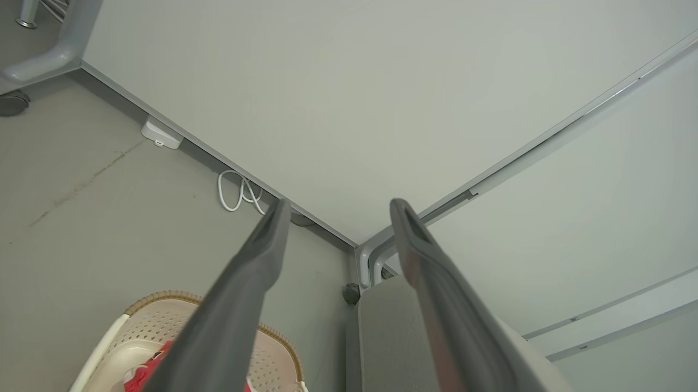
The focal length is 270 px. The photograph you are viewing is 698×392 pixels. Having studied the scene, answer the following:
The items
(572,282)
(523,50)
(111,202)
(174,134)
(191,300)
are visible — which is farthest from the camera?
(572,282)

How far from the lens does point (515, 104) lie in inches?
25.97

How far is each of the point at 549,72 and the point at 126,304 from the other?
1.00 m

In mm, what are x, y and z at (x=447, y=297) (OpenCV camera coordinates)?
(23, 25, 61)

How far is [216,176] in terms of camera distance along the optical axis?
77.3 centimetres

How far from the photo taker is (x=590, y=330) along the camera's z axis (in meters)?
1.19

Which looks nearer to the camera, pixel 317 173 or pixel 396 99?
pixel 396 99

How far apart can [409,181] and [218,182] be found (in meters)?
0.56

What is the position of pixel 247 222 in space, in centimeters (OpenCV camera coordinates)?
(-29.1, 10.0, 75.9)

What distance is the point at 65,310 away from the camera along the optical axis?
0.38 metres

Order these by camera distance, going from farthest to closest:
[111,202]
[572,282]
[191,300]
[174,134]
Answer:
[572,282], [174,134], [111,202], [191,300]

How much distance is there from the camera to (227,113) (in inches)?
25.88

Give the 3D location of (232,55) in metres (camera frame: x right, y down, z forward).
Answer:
(-0.256, -0.292, 0.579)

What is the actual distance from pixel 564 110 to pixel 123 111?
1.14 meters

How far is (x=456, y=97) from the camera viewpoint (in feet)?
2.12

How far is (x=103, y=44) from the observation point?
55.5cm

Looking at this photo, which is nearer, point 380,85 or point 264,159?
point 380,85

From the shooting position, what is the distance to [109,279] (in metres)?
0.45

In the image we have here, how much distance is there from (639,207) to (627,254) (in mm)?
271

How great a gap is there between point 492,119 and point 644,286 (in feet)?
4.05

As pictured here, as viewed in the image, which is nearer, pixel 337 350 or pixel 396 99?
pixel 396 99

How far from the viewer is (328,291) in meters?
0.83

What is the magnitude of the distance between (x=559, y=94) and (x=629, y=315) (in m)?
1.19
